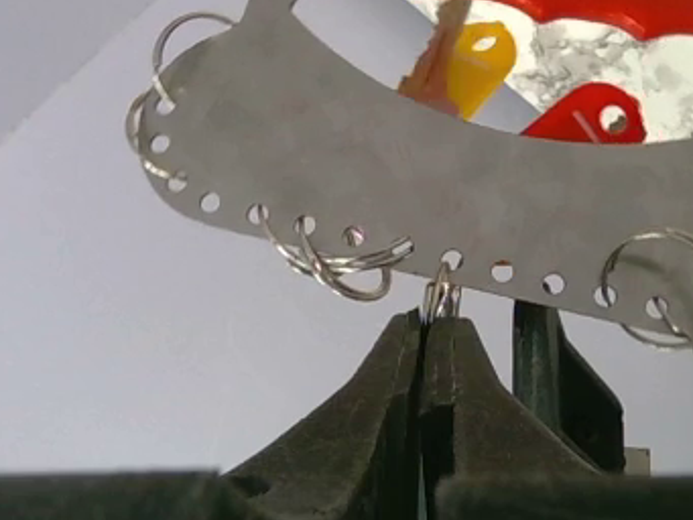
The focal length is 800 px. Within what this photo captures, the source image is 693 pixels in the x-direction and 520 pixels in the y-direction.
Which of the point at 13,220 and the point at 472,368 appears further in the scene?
the point at 13,220

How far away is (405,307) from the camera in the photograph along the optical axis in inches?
30.40

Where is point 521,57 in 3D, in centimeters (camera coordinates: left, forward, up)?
(-15.4, 68.9, 17.9)

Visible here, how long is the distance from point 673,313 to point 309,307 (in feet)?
2.10

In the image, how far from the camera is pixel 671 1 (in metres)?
0.15

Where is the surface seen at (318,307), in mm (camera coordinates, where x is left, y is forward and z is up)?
(25, 777, -45)

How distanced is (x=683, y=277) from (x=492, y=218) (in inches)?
1.50

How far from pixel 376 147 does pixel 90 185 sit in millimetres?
721

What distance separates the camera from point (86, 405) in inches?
30.77

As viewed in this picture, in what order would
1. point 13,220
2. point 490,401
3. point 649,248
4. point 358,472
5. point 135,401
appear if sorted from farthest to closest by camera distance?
1. point 13,220
2. point 135,401
3. point 649,248
4. point 490,401
5. point 358,472

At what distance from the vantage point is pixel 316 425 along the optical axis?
9.4 centimetres

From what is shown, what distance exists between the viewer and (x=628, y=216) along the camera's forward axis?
0.483 feet

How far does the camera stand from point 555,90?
2.252 ft

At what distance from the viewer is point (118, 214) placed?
0.82 m

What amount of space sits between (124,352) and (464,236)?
682 mm

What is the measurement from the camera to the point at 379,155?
0.15m

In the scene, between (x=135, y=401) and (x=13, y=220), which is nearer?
(x=135, y=401)

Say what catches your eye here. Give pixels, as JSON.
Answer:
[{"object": "keyring", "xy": [505, 198]}, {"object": "small ring", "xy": [444, 289]}]
